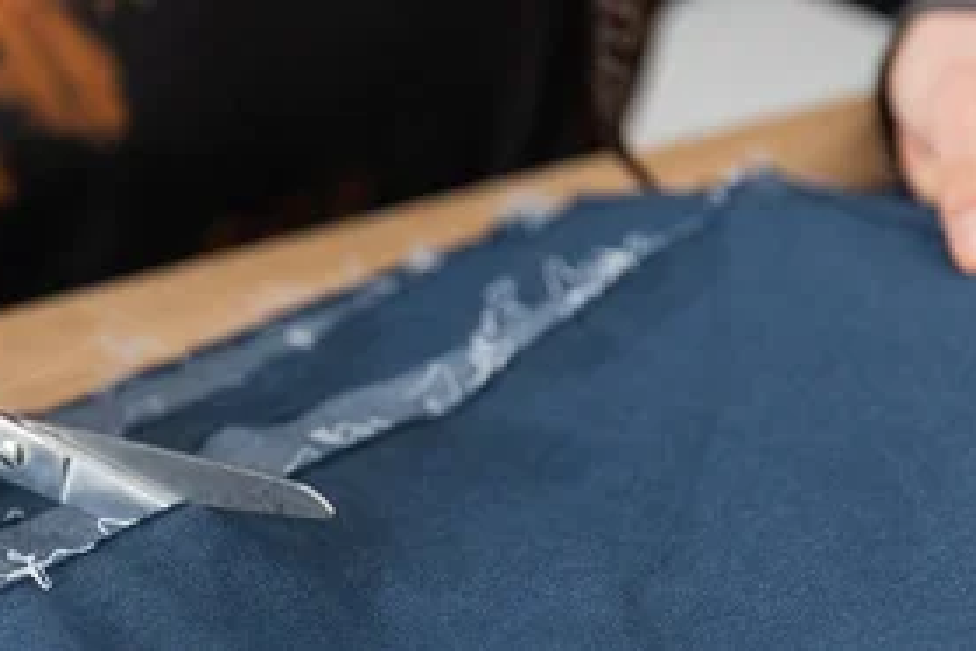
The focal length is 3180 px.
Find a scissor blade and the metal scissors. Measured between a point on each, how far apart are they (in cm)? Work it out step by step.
Scissor blade: at (201, 477), depth ≈ 83.8 cm
Metal scissors: at (8, 435), depth ≈ 84.1 cm
Gap across the image ≈ 5.2 cm
Depth gap = 84.1 - 83.8 = 0.3 cm
Total distance = √(gap across the image² + depth gap²) = √(5.2² + 0.3²) = 5.2 cm
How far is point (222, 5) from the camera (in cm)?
117.0
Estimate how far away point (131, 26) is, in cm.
114.1
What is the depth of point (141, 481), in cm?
84.1
